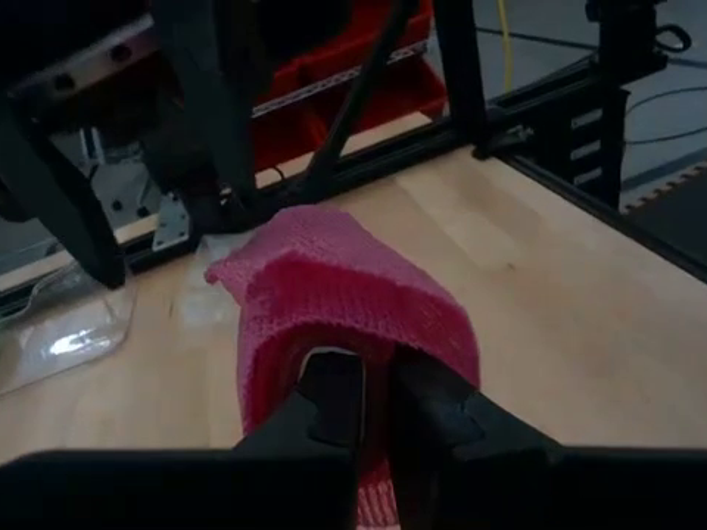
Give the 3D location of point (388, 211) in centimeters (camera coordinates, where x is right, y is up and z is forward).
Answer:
(3.9, 6.2, 55.7)

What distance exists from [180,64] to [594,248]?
1.254 feet

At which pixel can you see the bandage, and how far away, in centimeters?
[363,330], 8.8 centimeters

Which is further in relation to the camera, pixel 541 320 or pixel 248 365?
pixel 541 320

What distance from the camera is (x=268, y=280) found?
0.334ft

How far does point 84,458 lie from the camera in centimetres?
3.4

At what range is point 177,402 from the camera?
0.395 metres

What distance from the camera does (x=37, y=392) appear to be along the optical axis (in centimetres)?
45.9

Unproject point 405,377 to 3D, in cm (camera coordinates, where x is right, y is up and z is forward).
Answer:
(0.9, -1.9, 8.0)

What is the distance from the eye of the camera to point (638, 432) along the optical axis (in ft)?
0.911

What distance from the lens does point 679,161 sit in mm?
1793

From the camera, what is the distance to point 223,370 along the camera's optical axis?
0.412m

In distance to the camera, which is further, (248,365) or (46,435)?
(46,435)

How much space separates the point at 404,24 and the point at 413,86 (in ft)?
5.083

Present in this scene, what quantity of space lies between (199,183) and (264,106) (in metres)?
1.359

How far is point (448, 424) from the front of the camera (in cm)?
6.4

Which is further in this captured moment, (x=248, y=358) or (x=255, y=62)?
(x=255, y=62)

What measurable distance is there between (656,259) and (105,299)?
1.880 feet
